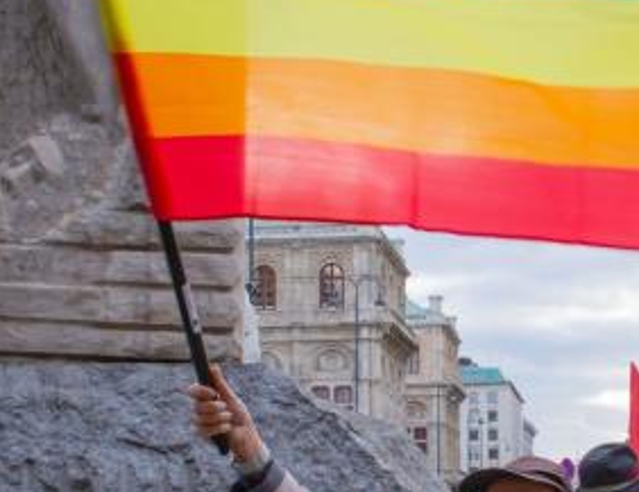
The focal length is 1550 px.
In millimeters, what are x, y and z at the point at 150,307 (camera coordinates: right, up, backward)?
(-521, -190, -4839)

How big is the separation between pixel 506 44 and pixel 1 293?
7.76 ft

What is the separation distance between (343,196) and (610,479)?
3.21 meters

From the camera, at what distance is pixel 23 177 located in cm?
500

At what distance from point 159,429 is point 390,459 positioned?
2.56ft

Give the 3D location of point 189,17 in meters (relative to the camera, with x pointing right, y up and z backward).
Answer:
(-0.23, 0.40, -2.77)

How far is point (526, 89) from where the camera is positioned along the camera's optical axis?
2962 millimetres

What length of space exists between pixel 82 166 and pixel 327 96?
2.29 metres

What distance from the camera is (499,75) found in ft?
9.70

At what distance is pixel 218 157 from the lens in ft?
9.15

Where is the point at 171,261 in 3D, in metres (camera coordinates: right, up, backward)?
(-0.26, -0.03, -2.70)

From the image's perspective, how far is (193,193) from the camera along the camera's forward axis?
2754 mm

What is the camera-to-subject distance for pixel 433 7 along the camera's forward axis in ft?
9.67

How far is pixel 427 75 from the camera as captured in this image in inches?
115

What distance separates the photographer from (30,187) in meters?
4.98

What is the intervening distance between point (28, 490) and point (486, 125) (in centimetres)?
225

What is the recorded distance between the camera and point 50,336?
482cm

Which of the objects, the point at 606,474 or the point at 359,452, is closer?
the point at 359,452

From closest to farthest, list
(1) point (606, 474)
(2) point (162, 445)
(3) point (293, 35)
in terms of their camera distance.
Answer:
(3) point (293, 35)
(2) point (162, 445)
(1) point (606, 474)

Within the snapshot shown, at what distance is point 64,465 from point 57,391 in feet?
0.75

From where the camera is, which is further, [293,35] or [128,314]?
[128,314]

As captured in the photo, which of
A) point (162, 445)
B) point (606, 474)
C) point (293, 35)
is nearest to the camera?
point (293, 35)
